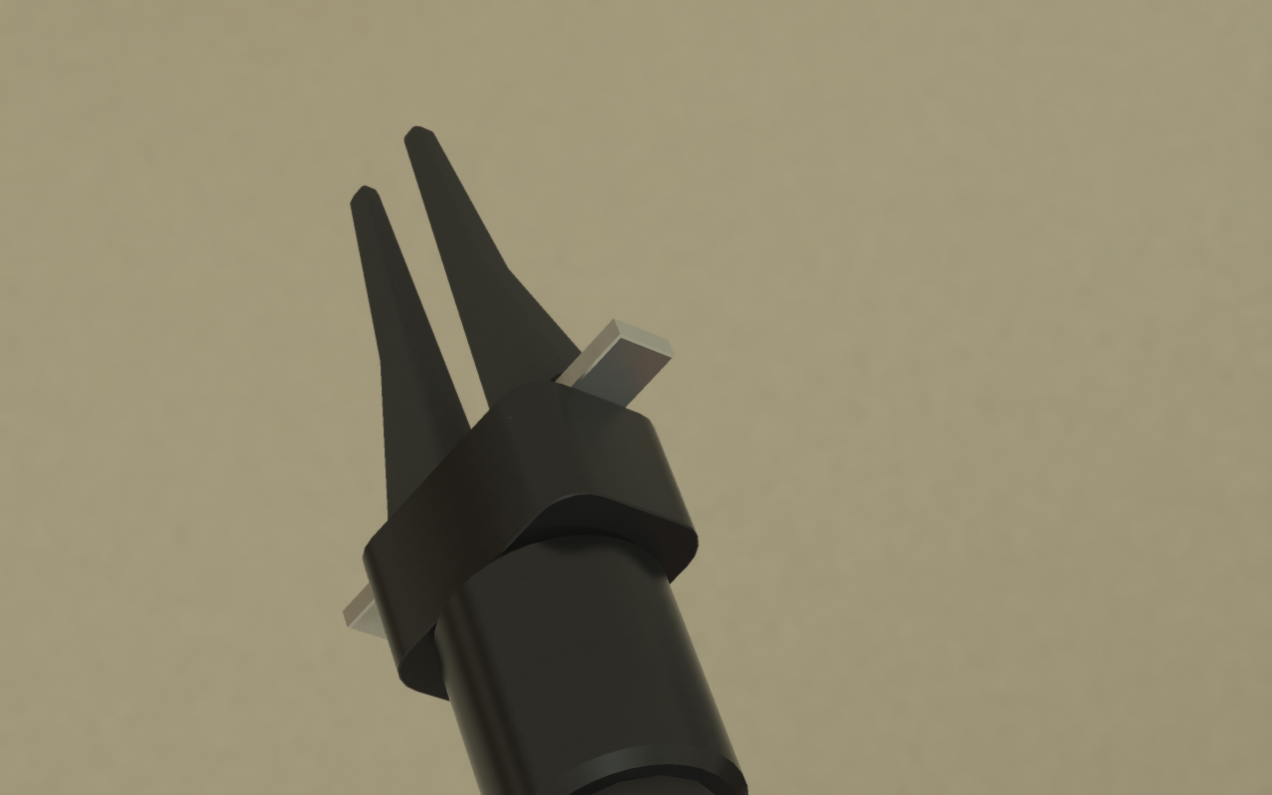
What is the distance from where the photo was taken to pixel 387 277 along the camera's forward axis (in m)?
0.909

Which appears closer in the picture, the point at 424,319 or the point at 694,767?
the point at 694,767

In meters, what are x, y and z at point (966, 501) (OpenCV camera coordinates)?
(0.173, 0.055, 2.000)

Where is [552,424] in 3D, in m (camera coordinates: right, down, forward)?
(-0.018, 0.006, 0.822)

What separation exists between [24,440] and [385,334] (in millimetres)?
1056

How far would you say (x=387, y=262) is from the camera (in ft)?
2.995

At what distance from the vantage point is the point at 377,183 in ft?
6.751

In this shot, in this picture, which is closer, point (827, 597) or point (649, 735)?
point (649, 735)

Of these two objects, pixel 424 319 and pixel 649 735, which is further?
pixel 424 319

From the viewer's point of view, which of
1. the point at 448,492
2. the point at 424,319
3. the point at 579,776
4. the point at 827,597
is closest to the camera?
the point at 579,776

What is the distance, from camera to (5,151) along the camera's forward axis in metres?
2.029

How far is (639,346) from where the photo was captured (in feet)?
2.733

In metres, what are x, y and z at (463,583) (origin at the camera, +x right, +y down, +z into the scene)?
(-0.037, 0.040, 0.822)

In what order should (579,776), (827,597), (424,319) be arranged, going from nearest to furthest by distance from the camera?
(579,776)
(424,319)
(827,597)

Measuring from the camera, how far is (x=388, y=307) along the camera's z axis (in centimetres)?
90.4

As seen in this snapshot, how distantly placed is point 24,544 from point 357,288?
23.8 cm

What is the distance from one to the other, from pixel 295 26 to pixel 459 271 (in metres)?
1.249

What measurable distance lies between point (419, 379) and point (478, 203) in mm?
1181

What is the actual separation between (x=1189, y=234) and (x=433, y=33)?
43.7 cm

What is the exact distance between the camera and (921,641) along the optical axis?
194.4cm

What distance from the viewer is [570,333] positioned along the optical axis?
6.630 feet

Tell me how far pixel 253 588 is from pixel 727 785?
1.130m

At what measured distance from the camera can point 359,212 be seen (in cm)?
92.8
